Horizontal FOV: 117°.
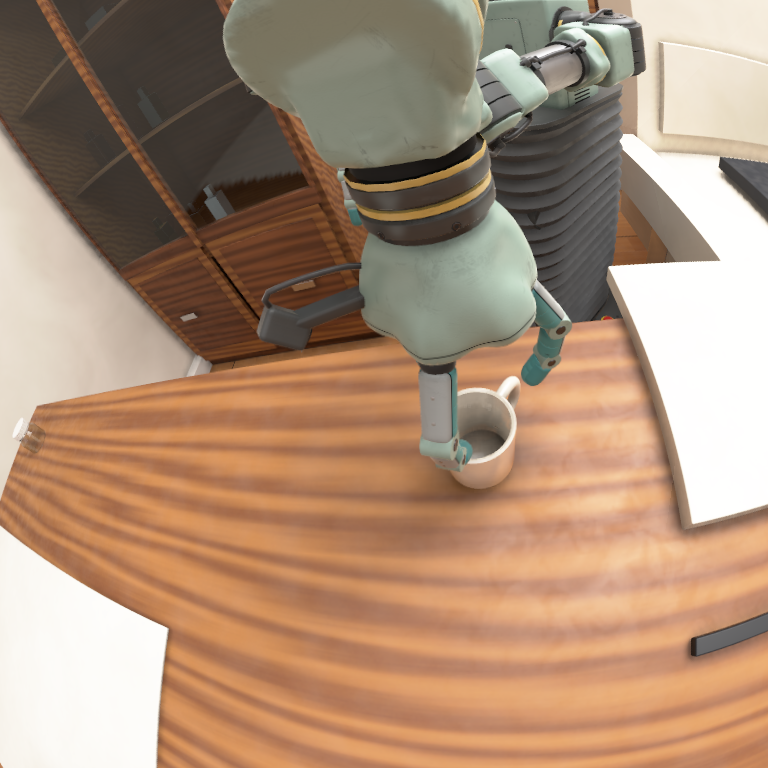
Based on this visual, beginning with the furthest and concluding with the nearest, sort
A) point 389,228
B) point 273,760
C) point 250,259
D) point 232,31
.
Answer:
1. point 250,259
2. point 273,760
3. point 389,228
4. point 232,31

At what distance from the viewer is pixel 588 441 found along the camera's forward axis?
0.330 m

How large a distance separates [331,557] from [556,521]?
219mm

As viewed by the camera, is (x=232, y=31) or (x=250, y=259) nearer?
(x=232, y=31)

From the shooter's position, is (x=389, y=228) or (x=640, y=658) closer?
(x=389, y=228)

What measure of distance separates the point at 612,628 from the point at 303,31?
40.5 cm

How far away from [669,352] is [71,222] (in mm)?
1846

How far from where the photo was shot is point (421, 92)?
0.084 meters

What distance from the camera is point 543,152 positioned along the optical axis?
479mm

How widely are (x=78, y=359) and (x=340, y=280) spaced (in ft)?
3.556

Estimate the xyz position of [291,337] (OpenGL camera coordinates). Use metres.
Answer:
(-0.047, 0.024, -0.186)

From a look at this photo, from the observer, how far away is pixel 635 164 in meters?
0.714

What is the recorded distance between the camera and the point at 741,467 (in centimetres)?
23.1

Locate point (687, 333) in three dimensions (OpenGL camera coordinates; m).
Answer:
(0.342, 0.057, -0.324)

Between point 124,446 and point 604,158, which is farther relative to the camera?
point 604,158

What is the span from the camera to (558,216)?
58.5cm

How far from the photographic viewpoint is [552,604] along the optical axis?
0.259 meters

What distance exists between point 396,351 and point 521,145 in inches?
15.43

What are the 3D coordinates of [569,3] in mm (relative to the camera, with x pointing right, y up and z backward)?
(301, 617, -325)

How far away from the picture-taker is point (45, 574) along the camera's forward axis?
43.3 cm

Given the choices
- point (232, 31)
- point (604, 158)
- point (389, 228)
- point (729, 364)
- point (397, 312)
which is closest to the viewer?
point (232, 31)

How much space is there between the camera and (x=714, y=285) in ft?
1.117

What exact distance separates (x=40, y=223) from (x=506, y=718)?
1808mm
